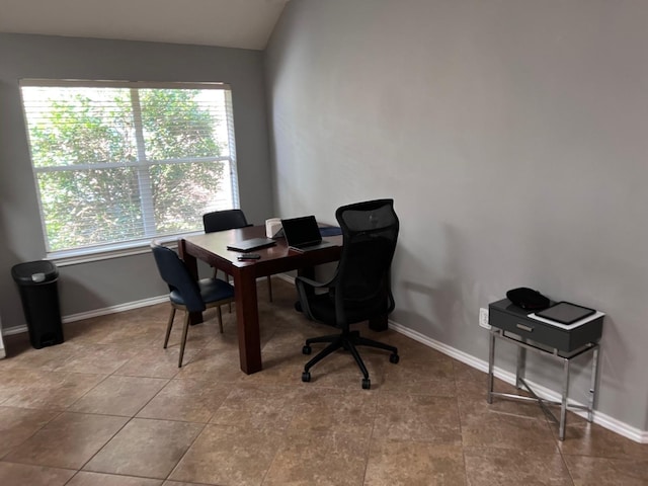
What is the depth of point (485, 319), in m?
2.912
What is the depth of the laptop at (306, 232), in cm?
324.4
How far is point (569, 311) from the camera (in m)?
2.277
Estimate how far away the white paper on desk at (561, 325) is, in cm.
221.7
